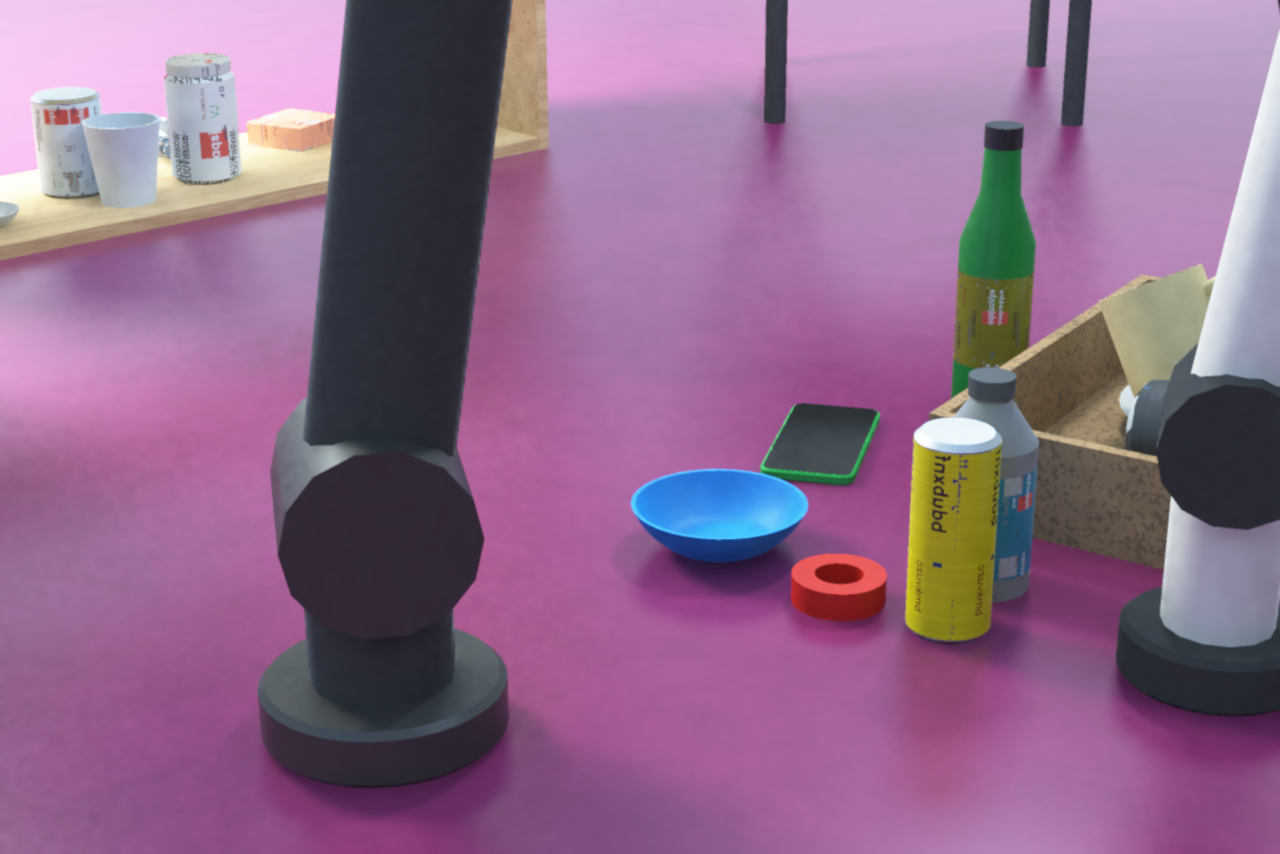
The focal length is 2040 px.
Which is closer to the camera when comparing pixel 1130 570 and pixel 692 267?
pixel 1130 570

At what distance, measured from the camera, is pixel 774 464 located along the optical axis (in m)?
1.524

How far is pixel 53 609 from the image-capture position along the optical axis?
1.321 meters

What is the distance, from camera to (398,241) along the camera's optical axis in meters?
1.034

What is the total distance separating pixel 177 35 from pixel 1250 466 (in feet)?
8.016

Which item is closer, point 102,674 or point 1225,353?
point 1225,353

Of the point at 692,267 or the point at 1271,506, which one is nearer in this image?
the point at 1271,506

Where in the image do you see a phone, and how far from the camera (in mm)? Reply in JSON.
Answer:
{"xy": [821, 444], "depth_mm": 1561}

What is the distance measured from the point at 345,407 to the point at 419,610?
0.381 ft

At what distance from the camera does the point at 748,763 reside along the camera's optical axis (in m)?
1.136

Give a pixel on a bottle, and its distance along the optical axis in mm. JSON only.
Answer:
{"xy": [994, 263], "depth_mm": 1591}

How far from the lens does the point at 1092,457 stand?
4.503 feet

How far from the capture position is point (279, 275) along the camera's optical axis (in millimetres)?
2011

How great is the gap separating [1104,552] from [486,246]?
89.9 centimetres

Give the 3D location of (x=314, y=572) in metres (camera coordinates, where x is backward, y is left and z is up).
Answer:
(-1.069, 0.171, -0.076)

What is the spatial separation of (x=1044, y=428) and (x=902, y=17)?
6.163 ft

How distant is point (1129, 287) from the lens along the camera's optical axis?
1.708 metres

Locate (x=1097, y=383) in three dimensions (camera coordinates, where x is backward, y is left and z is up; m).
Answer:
(-1.677, -0.376, 0.036)

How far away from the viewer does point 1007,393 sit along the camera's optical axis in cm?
129.1
